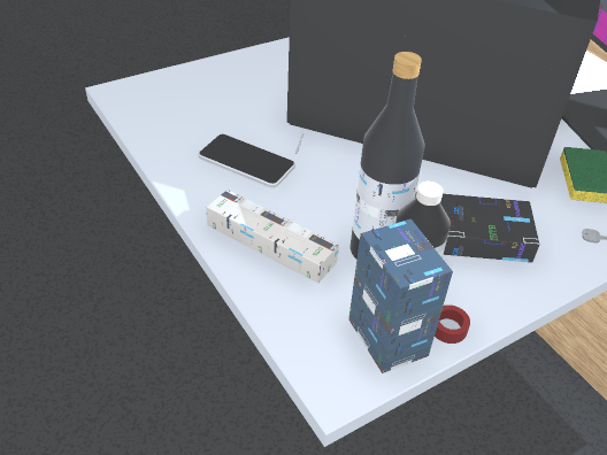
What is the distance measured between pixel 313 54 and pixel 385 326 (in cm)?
49.5

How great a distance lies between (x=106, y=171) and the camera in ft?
7.929

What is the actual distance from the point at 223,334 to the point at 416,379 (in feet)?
3.846

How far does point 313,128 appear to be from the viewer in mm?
1168

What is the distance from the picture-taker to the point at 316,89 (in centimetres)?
111.5

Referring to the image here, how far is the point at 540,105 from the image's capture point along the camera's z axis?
990 mm

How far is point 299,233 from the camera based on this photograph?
0.935m

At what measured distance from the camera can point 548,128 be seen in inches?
39.70

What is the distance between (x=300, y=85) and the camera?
1122mm

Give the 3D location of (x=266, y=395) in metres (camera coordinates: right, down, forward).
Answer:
(-0.097, 0.440, 1.784)

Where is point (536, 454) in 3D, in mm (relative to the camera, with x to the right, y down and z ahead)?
(585, 570, 1688)

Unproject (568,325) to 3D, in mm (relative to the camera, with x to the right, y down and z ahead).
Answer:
(725, 269, 1845)

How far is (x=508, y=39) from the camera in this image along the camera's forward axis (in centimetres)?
94.6

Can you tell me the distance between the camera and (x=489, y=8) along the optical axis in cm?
92.9
